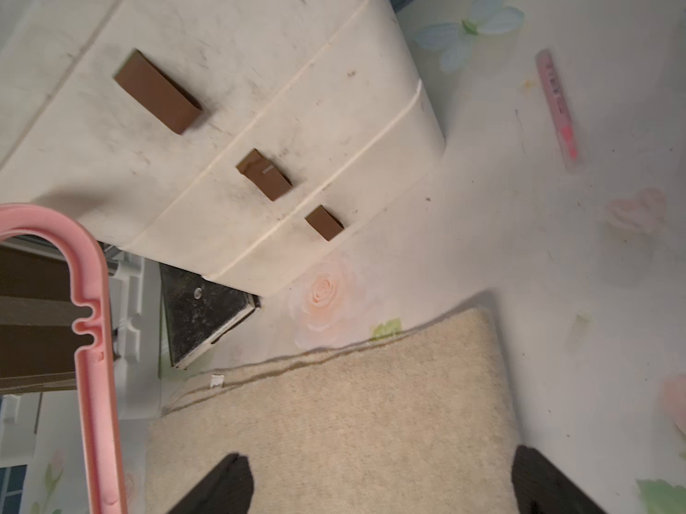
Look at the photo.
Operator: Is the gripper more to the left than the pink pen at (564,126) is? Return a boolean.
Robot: true
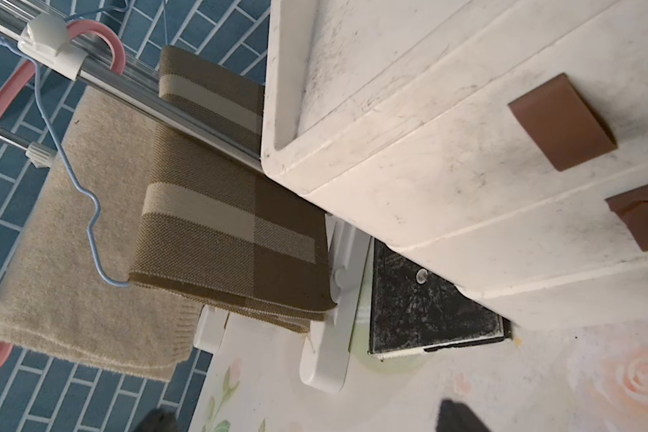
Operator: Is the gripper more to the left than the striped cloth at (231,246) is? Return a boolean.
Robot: false
